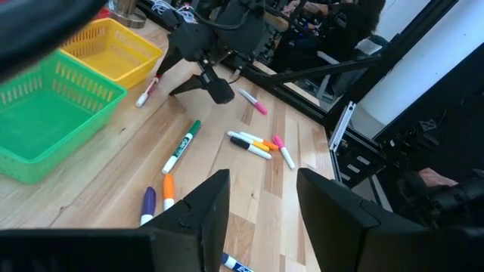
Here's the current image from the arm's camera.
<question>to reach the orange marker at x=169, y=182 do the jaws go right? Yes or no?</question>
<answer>No.</answer>
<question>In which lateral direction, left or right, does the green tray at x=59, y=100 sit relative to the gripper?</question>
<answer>Left.</answer>
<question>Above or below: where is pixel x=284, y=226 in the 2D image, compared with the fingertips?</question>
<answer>Below.</answer>
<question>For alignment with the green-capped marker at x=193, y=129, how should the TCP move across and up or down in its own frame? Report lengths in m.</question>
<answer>Left: 0.094 m; down: 0.071 m.</answer>
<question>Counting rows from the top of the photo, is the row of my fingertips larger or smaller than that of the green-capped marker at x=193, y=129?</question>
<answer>Larger.</answer>
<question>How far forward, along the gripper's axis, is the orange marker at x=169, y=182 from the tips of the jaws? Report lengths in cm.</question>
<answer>17.9 cm.</answer>
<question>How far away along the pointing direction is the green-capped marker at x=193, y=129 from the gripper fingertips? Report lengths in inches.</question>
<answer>11.6 in.</answer>
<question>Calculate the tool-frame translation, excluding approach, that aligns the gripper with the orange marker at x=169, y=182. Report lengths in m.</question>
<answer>Left: 0.106 m; down: 0.105 m.</answer>
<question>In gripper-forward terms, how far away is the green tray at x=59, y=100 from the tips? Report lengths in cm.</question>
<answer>22.3 cm.</answer>
